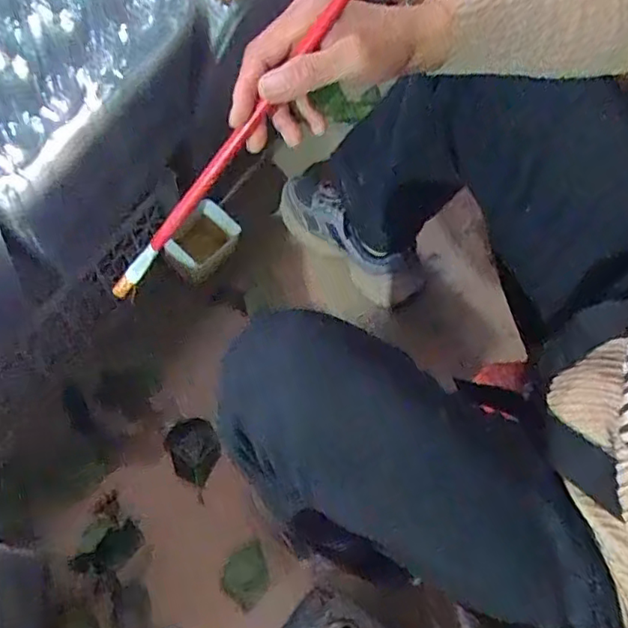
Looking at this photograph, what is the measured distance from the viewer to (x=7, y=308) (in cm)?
62.8

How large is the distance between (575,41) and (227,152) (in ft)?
0.810

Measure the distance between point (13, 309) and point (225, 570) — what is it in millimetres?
404

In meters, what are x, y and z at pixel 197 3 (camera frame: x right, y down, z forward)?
(-0.111, -0.296, 0.554)

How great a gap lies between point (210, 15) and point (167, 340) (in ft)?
1.413

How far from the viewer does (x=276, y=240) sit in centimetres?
89.2

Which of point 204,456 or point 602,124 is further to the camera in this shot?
point 204,456

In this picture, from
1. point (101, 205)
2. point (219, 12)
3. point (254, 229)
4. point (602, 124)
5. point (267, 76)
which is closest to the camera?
point (267, 76)

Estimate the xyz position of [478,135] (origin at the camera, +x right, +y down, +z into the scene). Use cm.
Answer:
(13.8, -15.1, 50.4)

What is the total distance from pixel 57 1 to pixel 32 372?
0.417 m

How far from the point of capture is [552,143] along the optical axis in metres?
0.481

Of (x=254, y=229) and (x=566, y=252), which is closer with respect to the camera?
(x=566, y=252)

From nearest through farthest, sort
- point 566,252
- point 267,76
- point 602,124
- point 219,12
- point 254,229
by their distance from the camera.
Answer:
point 267,76 → point 602,124 → point 566,252 → point 219,12 → point 254,229

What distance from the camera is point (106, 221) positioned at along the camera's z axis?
71.2 centimetres

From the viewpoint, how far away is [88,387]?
0.770 meters

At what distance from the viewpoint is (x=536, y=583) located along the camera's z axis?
1.367 ft

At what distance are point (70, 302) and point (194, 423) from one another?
21.7 centimetres

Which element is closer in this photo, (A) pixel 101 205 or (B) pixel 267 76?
(B) pixel 267 76

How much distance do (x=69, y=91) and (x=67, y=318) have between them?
0.986 feet

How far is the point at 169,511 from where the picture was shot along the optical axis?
73.7 centimetres

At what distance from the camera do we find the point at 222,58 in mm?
660

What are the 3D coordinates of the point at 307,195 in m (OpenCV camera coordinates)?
(-0.010, -0.176, 0.876)

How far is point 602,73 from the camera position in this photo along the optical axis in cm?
44.3
